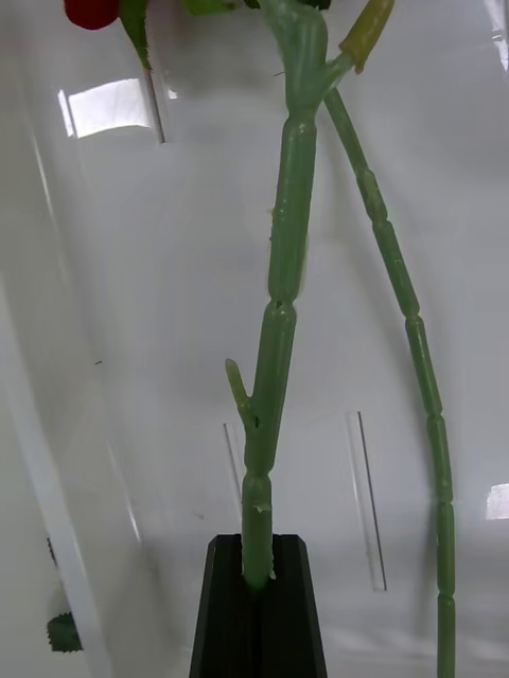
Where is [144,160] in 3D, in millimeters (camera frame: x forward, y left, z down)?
(155, 39, -67)

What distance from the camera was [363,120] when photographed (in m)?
0.13

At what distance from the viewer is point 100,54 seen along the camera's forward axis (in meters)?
0.15

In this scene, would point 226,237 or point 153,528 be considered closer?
point 226,237

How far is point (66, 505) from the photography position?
0.513ft

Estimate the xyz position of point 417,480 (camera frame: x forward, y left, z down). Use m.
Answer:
(0.151, -0.061, 0.051)

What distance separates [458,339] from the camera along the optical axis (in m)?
0.14

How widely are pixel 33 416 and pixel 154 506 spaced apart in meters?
0.07

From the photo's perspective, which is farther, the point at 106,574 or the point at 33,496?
the point at 33,496

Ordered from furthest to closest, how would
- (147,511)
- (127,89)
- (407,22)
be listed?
(147,511) > (127,89) > (407,22)

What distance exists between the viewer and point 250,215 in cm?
14.8

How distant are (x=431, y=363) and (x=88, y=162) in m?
0.15

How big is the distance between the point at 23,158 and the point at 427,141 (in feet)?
0.48

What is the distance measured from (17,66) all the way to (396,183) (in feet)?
0.48

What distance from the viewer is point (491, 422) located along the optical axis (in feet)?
0.46

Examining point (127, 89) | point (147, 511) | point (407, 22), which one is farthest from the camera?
point (147, 511)

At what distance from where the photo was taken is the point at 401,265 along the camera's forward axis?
140 mm

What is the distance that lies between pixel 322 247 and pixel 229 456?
3.60 inches

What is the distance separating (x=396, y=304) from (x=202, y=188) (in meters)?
0.08

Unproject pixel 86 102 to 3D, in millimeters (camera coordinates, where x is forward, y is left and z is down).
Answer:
(156, 61, -90)

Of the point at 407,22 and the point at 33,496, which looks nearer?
the point at 407,22

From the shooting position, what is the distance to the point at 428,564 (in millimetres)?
159

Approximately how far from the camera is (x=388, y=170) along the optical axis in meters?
0.13
